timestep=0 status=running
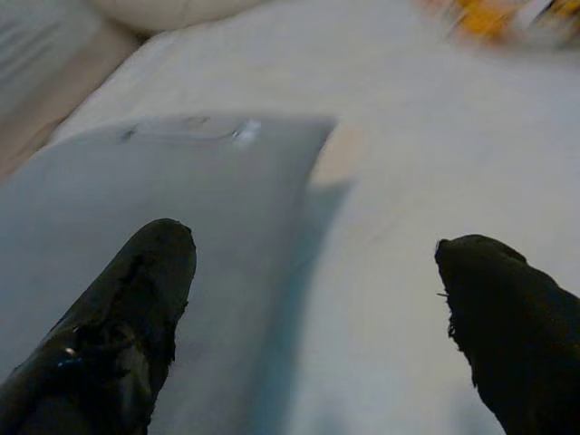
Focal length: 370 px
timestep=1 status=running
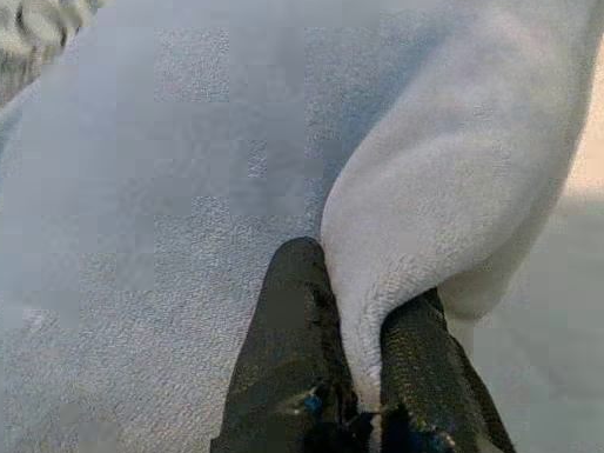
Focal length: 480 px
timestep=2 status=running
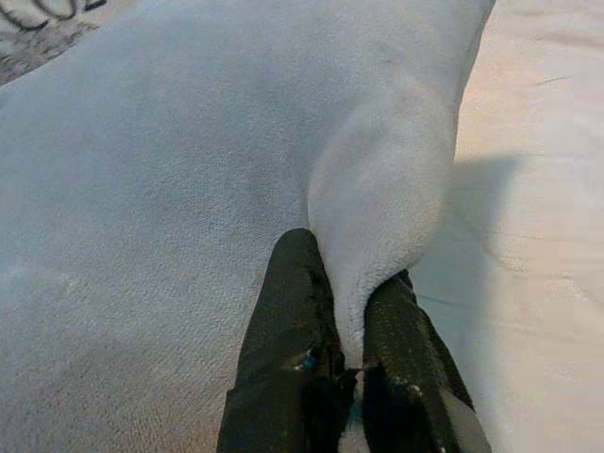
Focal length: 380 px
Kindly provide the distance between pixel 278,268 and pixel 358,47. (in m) 0.087m
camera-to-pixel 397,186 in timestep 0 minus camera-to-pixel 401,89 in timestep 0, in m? -0.135m
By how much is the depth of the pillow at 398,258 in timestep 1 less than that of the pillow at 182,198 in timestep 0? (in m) 0.158m
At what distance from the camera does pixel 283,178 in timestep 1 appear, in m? 0.104m
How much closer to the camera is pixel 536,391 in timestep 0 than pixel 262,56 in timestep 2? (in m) 0.060m
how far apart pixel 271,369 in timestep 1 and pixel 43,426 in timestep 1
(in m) 0.041m
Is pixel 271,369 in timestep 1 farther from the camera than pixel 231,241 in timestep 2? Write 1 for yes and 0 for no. 0
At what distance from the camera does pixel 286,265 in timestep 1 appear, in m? 0.078m
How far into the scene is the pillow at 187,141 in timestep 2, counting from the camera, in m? 0.112m
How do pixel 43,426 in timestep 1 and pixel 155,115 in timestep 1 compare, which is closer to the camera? pixel 43,426 in timestep 1
